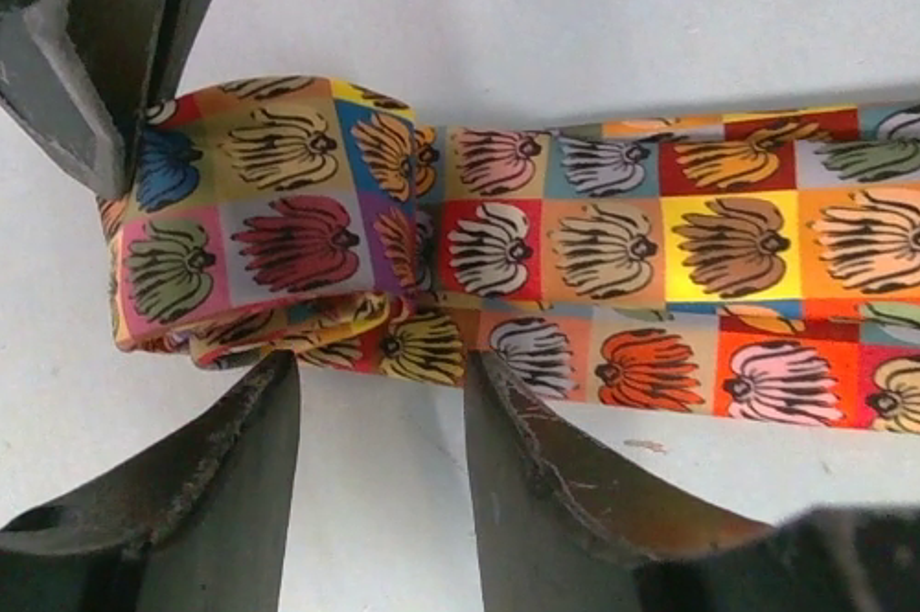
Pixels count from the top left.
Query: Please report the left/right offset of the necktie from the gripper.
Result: Right by 8.1 centimetres
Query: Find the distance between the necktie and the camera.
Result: 13.7 centimetres
